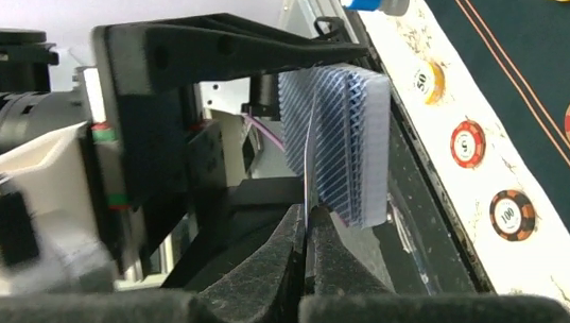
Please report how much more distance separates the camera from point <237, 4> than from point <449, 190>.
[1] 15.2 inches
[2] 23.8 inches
1
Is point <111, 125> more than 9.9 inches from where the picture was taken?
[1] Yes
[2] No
2
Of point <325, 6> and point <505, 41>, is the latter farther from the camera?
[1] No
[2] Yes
1
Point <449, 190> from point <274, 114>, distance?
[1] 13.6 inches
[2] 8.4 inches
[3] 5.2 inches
2
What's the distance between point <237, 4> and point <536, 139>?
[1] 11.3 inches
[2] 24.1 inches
2
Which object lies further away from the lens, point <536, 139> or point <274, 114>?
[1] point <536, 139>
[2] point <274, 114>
2
